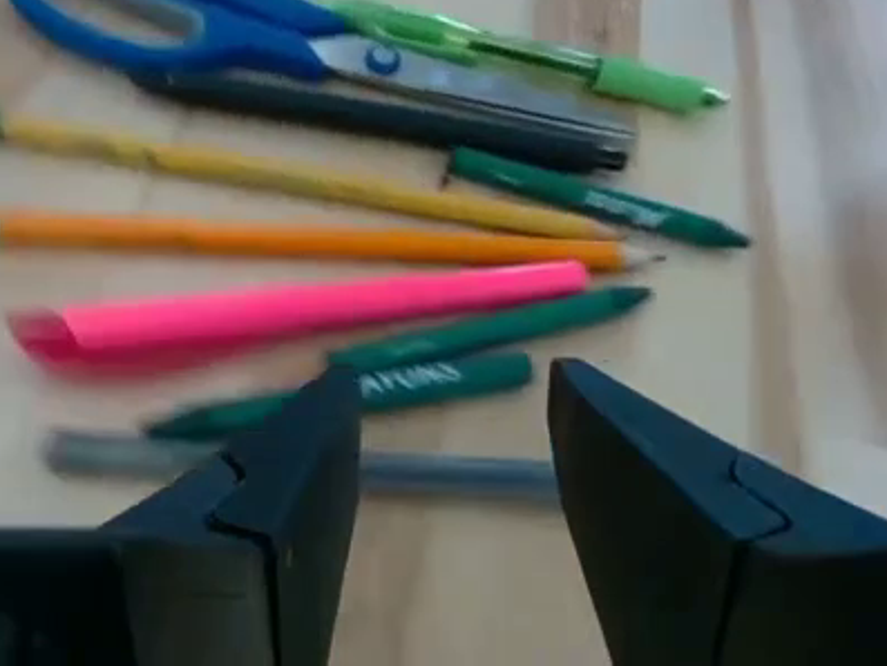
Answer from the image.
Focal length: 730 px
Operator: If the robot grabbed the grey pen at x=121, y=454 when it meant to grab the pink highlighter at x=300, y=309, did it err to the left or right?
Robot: Left
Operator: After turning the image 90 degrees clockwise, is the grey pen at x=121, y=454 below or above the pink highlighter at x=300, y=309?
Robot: Above
